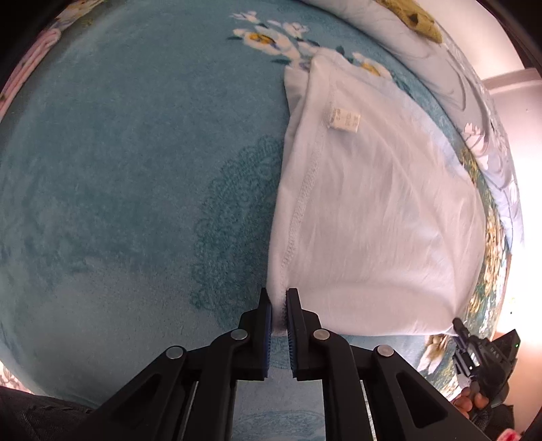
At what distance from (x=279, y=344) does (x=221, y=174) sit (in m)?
0.14

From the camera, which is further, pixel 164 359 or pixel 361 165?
pixel 361 165

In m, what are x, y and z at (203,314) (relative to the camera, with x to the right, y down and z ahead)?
(-0.051, 0.056, 0.139)

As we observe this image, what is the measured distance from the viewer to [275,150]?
151mm

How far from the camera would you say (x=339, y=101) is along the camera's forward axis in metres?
0.15

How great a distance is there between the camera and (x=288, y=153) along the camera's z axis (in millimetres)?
136

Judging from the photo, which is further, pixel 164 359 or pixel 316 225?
pixel 316 225

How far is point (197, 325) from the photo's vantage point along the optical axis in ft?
0.45

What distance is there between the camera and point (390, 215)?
6.07 inches

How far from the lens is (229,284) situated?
14.4 centimetres

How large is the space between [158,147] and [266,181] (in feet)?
0.28

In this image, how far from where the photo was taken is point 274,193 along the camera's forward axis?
0.15 metres

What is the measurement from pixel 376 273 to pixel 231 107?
0.584 ft

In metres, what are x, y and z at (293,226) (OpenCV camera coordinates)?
(0.012, -0.007, 0.130)

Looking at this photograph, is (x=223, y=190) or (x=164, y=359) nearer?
(x=164, y=359)

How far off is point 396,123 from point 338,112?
90 mm

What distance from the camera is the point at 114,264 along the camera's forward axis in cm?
11.8

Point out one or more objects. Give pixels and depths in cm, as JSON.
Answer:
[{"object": "teal blanket", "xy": [136, 190], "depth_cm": 12.2}, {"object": "white garment", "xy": [373, 217], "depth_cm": 15.0}]
